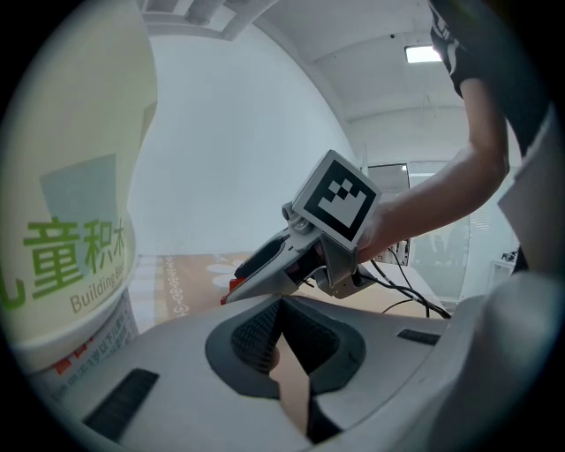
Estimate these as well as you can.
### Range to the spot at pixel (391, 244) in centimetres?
approx. 13.7 centimetres

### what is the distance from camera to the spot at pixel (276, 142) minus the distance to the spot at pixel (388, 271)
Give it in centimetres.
approx. 26.6 centimetres

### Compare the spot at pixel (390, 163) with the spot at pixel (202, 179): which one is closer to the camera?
the spot at pixel (202, 179)

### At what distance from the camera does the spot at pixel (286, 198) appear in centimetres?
approx. 72.9 centimetres

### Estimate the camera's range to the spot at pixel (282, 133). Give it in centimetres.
approx. 68.6 centimetres

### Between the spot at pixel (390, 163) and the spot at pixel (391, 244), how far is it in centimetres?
approx. 322.2 centimetres

